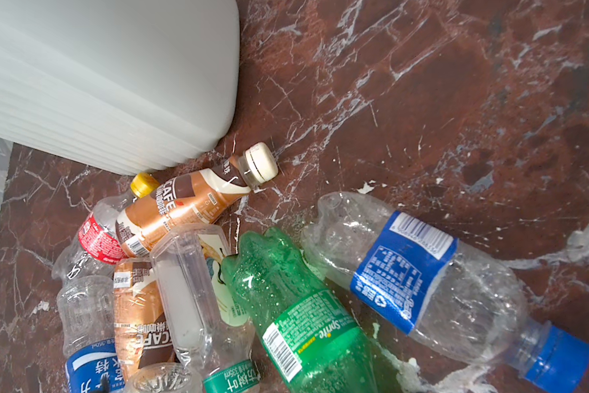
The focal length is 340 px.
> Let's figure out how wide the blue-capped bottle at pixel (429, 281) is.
Looks like 61 mm.
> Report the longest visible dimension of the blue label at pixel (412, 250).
59 mm end to end.
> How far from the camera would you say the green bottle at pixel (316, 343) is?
About 204 mm from the camera.
